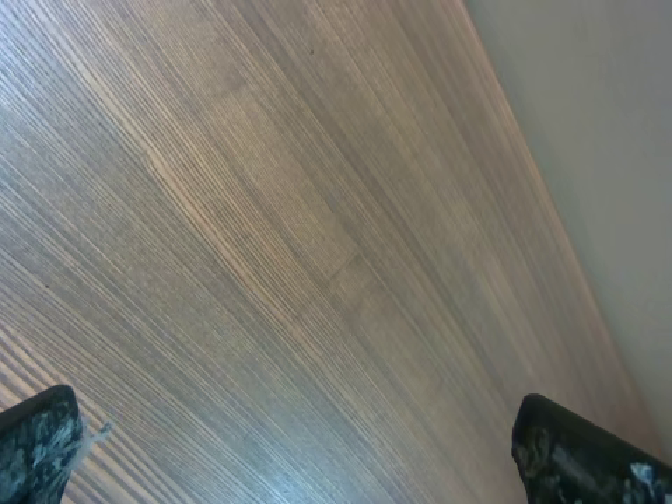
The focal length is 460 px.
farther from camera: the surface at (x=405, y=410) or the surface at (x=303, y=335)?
The surface at (x=405, y=410)
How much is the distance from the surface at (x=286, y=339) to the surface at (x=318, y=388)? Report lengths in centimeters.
5.2 centimeters
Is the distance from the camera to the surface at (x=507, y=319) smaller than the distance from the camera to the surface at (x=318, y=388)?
No
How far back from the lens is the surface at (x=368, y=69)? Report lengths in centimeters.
40.7 centimeters
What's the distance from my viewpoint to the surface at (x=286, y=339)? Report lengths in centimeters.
35.0 centimeters
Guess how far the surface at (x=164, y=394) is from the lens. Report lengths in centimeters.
29.2 centimeters
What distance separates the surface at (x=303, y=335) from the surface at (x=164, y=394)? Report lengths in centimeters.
11.3 centimeters
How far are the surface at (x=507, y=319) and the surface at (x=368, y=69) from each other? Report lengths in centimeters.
31.4 centimeters
